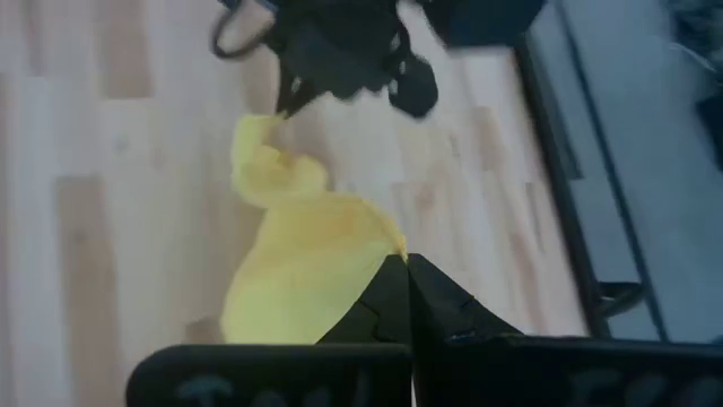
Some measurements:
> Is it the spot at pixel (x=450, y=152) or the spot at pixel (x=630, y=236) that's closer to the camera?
spot at pixel (x=450, y=152)
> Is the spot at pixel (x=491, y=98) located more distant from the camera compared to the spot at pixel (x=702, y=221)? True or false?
False.
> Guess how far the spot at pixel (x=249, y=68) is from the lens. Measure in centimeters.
41
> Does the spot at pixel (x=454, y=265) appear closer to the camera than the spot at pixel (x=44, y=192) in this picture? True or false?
False.
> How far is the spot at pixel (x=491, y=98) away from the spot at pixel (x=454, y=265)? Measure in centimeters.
25
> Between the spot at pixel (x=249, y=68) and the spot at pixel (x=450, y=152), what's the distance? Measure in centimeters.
26
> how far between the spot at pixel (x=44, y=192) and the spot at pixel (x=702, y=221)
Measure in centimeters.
271
